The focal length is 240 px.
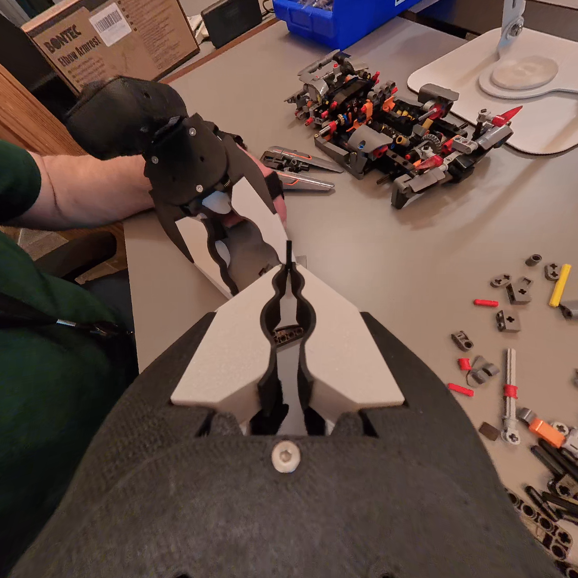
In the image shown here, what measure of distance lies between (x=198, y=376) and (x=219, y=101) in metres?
0.561

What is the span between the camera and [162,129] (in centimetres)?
17.9

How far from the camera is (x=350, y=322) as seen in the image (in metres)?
0.090

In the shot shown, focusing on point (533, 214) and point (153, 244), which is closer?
point (533, 214)

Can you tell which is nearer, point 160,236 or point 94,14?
point 160,236

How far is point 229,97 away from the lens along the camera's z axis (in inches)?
18.18

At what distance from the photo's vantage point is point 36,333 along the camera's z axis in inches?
8.82

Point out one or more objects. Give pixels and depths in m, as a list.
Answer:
- black axle (288, 252): 0.164 m

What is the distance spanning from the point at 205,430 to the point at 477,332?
0.216 metres

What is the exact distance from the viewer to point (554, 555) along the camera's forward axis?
0.437ft

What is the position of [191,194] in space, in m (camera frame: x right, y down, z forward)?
(-0.085, -0.082, 0.211)

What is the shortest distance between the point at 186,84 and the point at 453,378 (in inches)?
28.35

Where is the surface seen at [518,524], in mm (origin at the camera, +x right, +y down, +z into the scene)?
(42, 43, 44)

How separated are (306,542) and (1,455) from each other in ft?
0.857

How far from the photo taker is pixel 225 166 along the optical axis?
0.202m

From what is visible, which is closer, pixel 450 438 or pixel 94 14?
pixel 450 438

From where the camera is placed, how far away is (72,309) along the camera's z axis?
0.891 feet

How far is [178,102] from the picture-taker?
19.1cm
